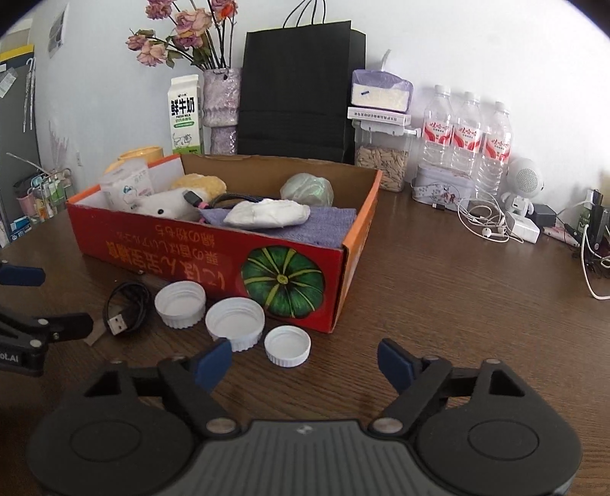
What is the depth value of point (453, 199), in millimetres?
Roughly 428 mm.
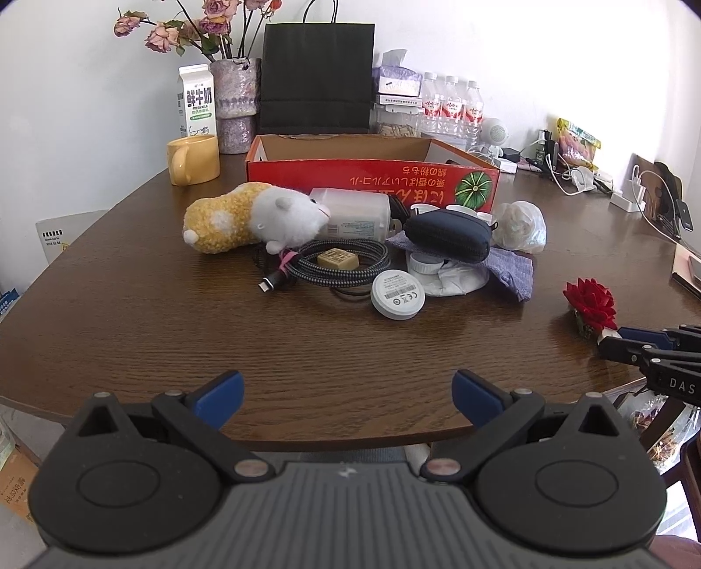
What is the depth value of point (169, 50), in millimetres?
Roughly 455 mm.
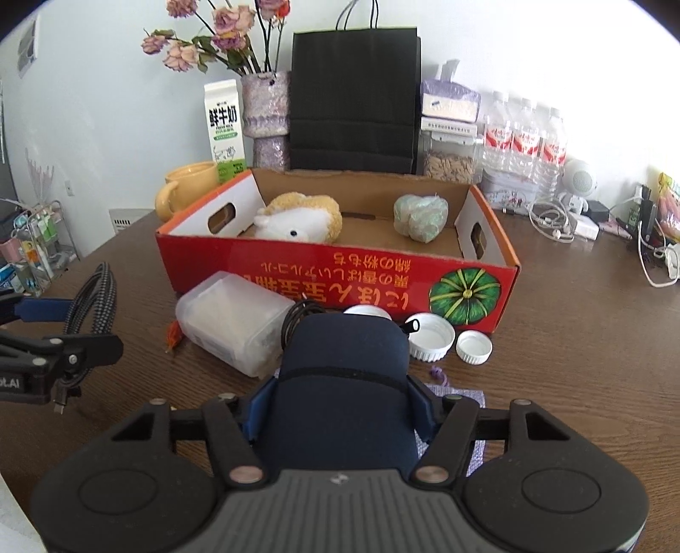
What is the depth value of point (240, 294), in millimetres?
Roughly 237 mm.
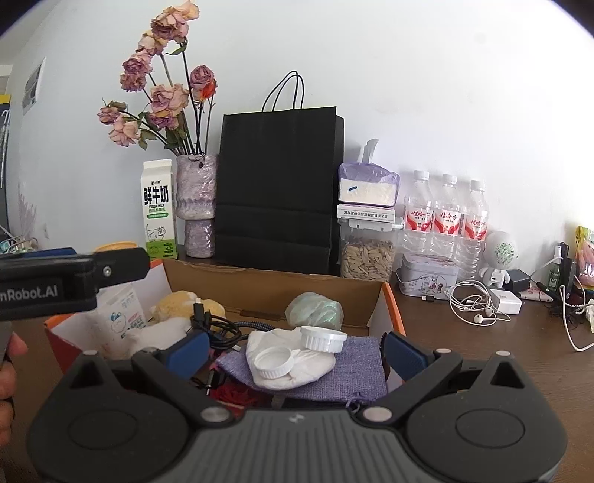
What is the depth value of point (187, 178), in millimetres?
Roughly 548 mm.
